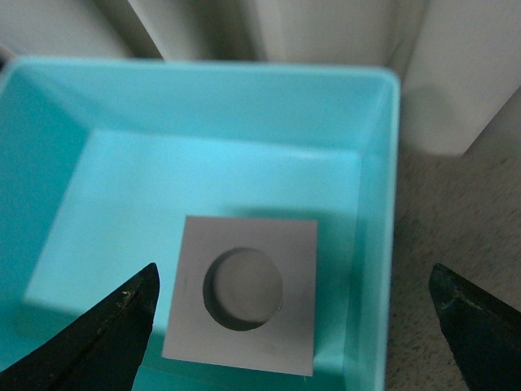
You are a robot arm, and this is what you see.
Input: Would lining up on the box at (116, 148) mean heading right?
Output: no
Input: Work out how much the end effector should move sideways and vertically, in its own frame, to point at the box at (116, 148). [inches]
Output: 6.5 inches left and 2.2 inches down
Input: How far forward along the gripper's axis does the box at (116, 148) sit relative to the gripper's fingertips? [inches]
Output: about 9.9 inches
